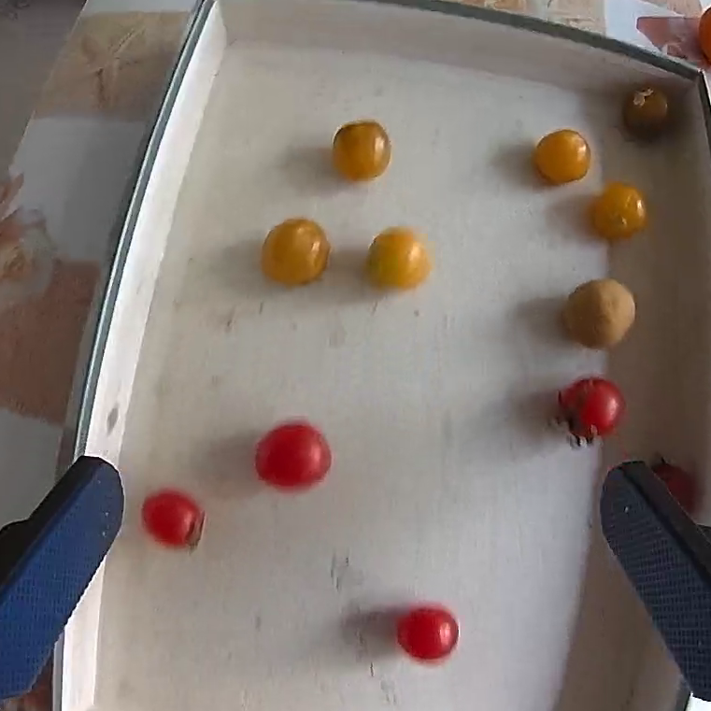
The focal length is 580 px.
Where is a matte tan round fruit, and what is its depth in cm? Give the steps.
Pixel: (599, 309)
Opposite edges: (598, 280), (598, 348)
Size in the image = 348 − 280 = 68 px
Real size ≈ 2.3 cm
Distance from the camera = focal length × real size / size in the image = 580 × 2.3 / 68 = 19.6 cm
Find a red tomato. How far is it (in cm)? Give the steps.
Pixel: (293, 457)
Opposite edges: (255, 455), (331, 455)
Size in the image = 331 − 255 = 76 px
Real size ≈ 2.3 cm
Distance from the camera = focal length × real size / size in the image = 580 × 2.3 / 76 = 17.6 cm
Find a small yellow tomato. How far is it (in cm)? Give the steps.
Pixel: (293, 254)
Opposite edges: (262, 252), (329, 252)
Size in the image = 329 − 262 = 67 px
Real size ≈ 2.2 cm
Distance from the camera = focal length × real size / size in the image = 580 × 2.2 / 67 = 19.0 cm
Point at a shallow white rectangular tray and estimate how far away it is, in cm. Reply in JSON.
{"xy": [247, 668], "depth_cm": 16.6}
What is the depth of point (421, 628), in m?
0.158
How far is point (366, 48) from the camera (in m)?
0.229
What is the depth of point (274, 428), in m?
0.175
